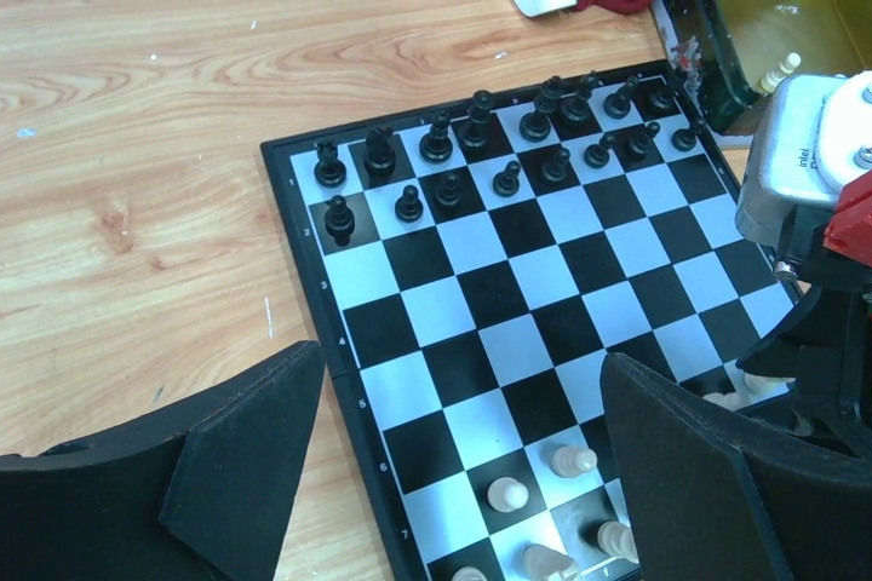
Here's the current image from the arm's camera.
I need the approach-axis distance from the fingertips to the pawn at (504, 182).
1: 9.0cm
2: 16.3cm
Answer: 2: 16.3cm
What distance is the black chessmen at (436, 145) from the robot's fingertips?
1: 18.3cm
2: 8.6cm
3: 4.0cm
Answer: 1: 18.3cm
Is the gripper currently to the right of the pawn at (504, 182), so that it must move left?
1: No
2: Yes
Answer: 1: No
